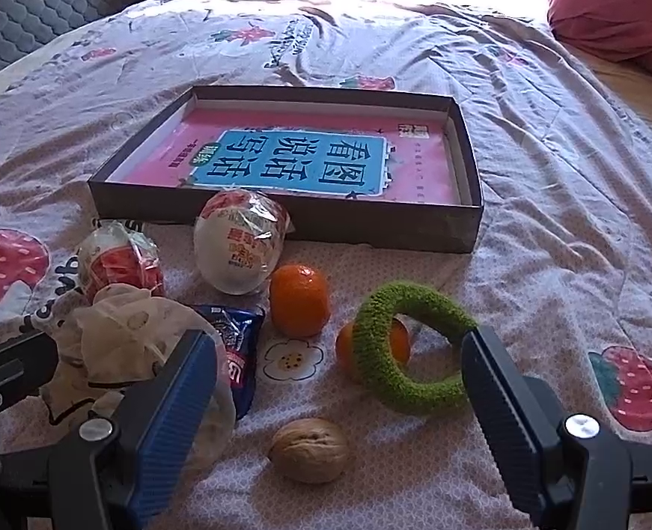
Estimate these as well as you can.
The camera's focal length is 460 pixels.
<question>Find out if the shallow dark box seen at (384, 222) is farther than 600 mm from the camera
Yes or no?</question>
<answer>No</answer>
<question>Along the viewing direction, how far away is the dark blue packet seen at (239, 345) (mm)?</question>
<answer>About 232 mm</answer>
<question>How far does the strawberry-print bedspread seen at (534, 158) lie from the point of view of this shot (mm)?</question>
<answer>About 415 mm</answer>
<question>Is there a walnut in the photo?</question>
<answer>Yes, there is.</answer>
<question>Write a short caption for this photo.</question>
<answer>A robot gripper reaches over fruit, a nut and wrapped items laid out on a bed beside a shallow box.</answer>
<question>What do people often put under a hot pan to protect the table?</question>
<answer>A trivet.</answer>
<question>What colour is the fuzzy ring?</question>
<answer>Green.</answer>
